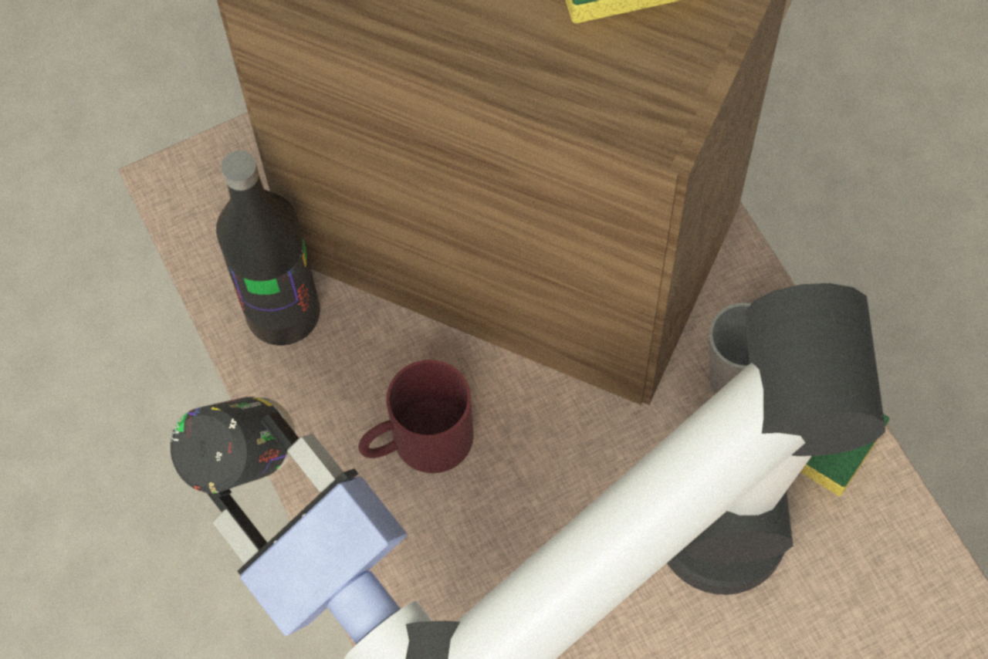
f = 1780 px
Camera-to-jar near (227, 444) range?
4.5 feet
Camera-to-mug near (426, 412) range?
5.7 feet
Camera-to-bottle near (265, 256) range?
5.3 feet
